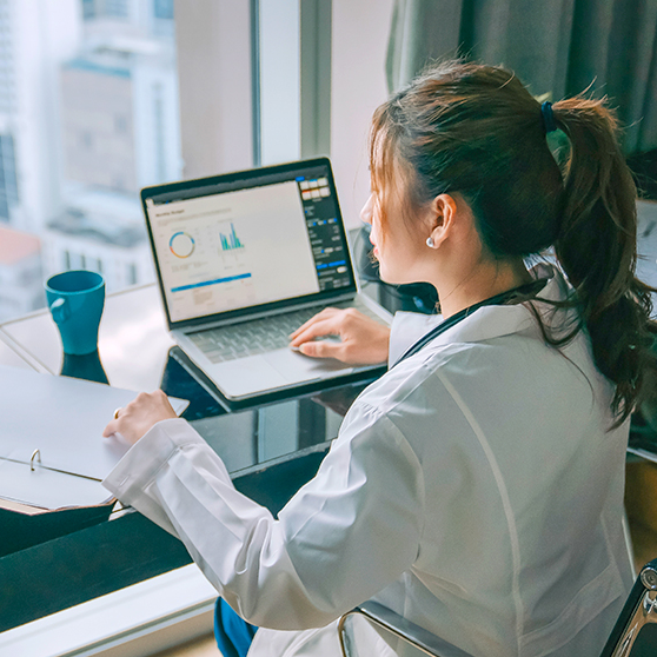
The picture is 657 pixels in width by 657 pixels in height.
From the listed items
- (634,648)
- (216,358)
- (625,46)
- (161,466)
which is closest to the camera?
(634,648)

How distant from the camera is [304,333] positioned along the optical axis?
4.40 ft

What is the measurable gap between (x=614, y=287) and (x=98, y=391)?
673mm

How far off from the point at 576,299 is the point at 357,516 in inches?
12.9

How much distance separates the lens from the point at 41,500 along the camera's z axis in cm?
96

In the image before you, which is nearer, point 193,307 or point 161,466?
point 161,466

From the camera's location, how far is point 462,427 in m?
0.82

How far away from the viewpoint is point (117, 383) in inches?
49.7

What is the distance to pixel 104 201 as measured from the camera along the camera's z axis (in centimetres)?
199

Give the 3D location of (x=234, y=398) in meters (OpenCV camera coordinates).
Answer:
(-0.13, 0.10, 1.21)

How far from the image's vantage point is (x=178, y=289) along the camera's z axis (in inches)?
54.5

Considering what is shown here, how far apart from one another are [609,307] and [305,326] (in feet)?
1.74

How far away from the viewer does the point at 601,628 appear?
1.01 metres

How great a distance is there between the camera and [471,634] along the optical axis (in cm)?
93

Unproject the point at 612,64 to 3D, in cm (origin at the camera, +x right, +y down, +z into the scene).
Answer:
(61, -57, 194)

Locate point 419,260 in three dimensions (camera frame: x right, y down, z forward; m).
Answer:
(0.10, -0.07, 0.97)

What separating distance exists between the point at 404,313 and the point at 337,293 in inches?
8.7

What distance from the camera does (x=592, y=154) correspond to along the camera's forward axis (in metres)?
0.89

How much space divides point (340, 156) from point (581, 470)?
3.86 ft

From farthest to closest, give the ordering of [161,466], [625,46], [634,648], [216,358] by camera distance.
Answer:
1. [625,46]
2. [216,358]
3. [161,466]
4. [634,648]

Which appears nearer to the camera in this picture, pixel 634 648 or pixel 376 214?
pixel 634 648

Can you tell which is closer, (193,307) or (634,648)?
(634,648)

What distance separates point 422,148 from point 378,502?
35 centimetres
